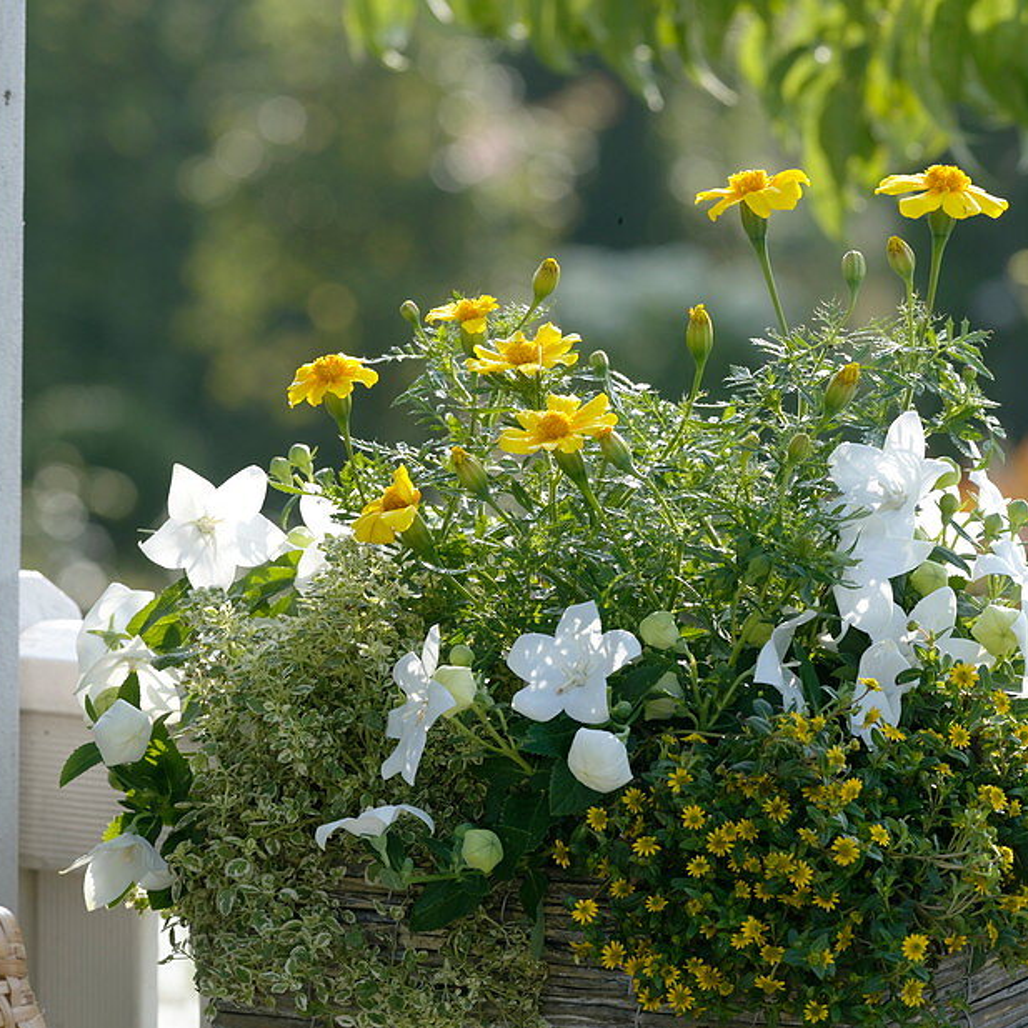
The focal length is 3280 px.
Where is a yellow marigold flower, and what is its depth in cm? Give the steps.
Pixel: (940, 194)
Opposite edges: (877, 185), (1008, 204)
Size in pixels = √((1008 - 877)² + (204 - 185)²) = 132 px
True size ≈ 6.3 cm
Depth = focal length · true size / size in pixels = 3280 · 6.3 / 132 = 156.5 cm
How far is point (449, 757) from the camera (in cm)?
158.2
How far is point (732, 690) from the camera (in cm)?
153.2
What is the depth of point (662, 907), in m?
1.517
